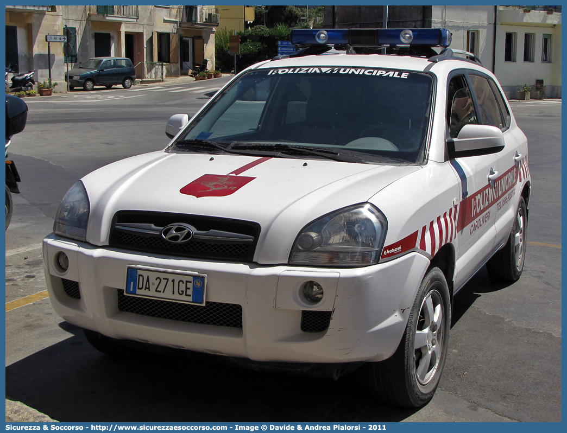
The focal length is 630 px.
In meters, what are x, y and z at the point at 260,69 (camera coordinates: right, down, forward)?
(-0.16, -1.01, 4.33)

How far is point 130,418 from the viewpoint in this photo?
301 cm

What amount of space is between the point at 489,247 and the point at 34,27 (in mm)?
34640

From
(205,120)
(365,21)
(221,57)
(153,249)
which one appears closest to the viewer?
(153,249)

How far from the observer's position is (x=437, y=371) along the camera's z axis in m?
3.26

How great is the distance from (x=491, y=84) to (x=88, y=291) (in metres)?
3.50

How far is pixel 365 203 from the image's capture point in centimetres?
272

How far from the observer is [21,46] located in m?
33.7

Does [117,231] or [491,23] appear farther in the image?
[491,23]

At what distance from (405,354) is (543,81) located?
128 ft

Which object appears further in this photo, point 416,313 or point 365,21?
point 365,21

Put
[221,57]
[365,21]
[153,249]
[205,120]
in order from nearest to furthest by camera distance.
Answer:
[153,249], [205,120], [365,21], [221,57]

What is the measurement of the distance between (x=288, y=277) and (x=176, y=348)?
26.1 inches

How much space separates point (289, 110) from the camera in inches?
158

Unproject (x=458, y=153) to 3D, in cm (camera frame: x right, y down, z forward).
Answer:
(96, -35, 345)

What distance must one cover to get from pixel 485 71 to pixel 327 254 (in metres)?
2.91

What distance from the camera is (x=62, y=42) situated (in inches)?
1334

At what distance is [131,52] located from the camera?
4303cm

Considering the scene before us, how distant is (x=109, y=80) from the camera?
34750 millimetres

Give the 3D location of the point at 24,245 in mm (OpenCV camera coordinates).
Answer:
(-2500, 281, 6090)

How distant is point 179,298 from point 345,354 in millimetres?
743

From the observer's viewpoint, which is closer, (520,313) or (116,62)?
(520,313)

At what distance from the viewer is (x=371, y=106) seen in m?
3.74
